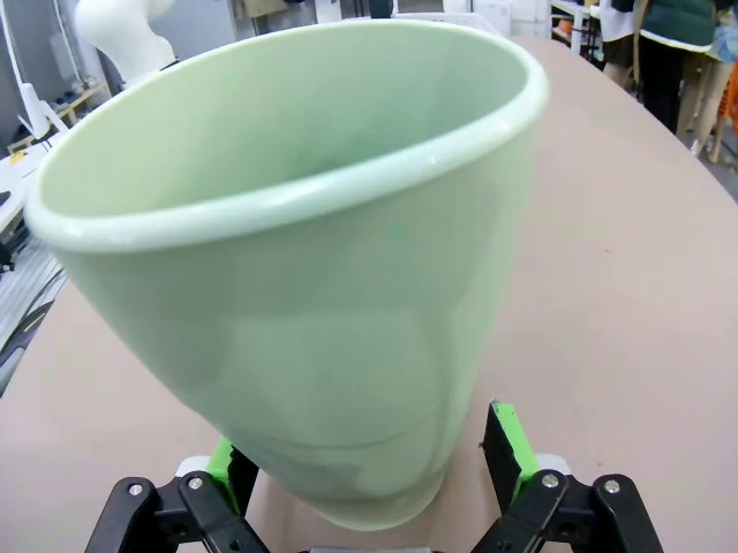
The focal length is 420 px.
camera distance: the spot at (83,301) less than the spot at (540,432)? No.
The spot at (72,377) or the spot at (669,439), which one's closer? The spot at (669,439).
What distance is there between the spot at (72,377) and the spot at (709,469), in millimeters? 367 millimetres.
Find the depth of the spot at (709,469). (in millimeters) 141 millimetres.
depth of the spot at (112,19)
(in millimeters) 477 millimetres.
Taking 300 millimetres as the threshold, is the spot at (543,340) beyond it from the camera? No.
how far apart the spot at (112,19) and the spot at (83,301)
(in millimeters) 526 millimetres.
